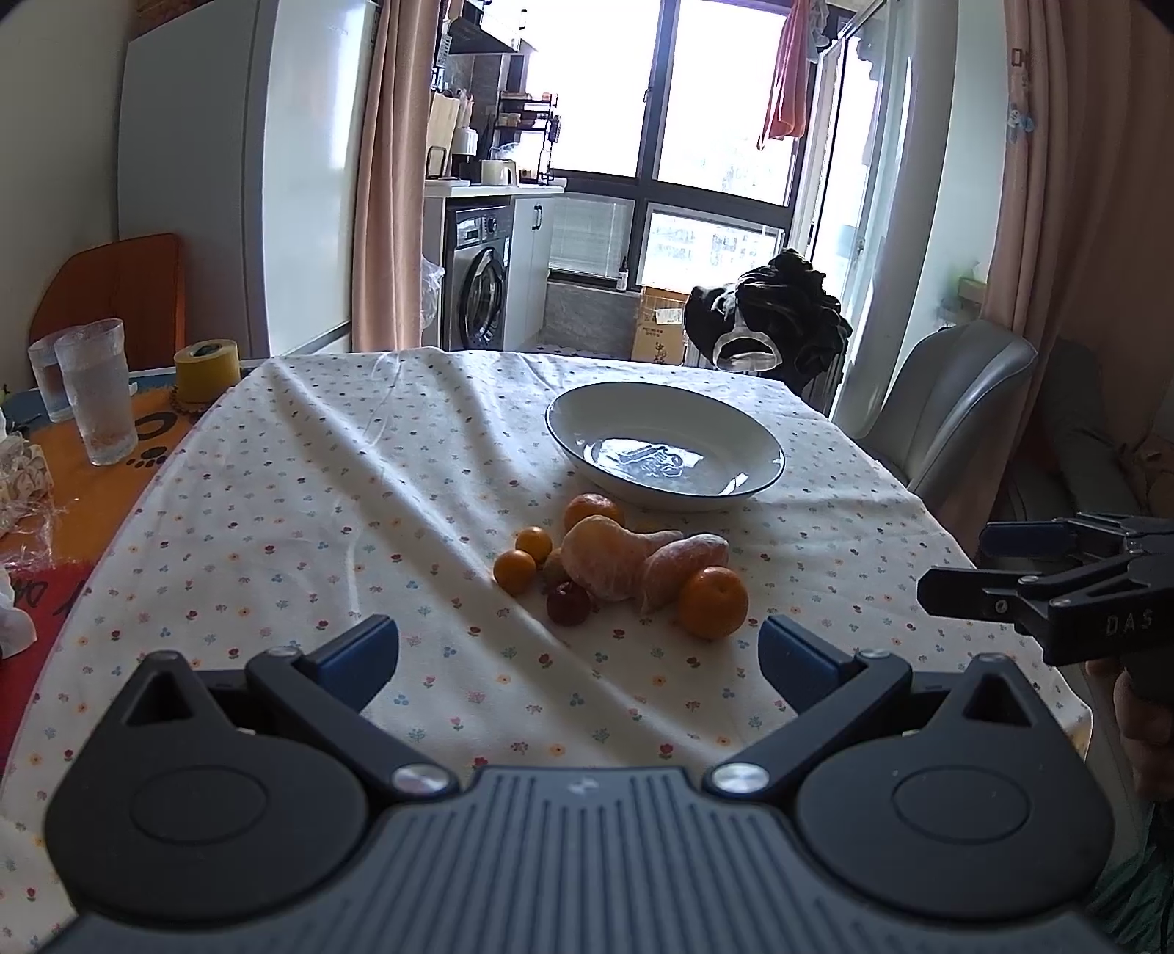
between the empty white bowl and the dark red fruit which is further from camera
a) the dark red fruit
b) the empty white bowl
b
What's nearer the camera in this picture, the yellow tape roll or the flowered tablecloth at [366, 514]?
a) the yellow tape roll
b) the flowered tablecloth
b
Does the whole orange measure less than 10 centimetres from side to side?
a) No
b) Yes
b
